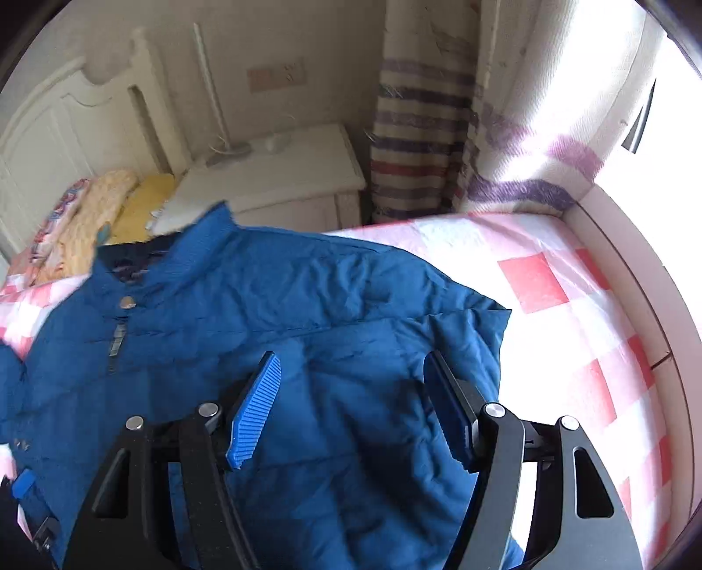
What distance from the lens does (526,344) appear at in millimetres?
165

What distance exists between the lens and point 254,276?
18.0cm

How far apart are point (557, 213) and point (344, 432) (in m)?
0.315

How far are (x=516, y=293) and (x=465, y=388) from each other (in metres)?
0.144

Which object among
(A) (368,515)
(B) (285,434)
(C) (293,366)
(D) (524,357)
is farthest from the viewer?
(D) (524,357)

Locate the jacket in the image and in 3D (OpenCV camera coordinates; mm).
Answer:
(285, 307), at (-42, 10, 163)

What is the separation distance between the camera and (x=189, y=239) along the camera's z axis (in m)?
0.182

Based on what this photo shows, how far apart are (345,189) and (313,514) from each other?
55.4cm

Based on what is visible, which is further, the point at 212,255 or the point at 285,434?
the point at 212,255

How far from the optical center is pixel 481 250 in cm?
21.7

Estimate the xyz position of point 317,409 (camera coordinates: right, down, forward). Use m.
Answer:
(-0.017, 0.056, 0.118)

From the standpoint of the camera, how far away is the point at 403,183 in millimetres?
583

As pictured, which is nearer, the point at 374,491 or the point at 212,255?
the point at 374,491

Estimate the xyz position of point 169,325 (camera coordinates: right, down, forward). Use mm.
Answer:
(-131, 25, 158)

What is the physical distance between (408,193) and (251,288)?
524 mm

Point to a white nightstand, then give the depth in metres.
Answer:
(281, 176), 0.568 metres

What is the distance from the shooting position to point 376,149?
542 millimetres

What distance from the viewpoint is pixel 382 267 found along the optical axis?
0.177 m

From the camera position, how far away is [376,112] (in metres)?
0.486
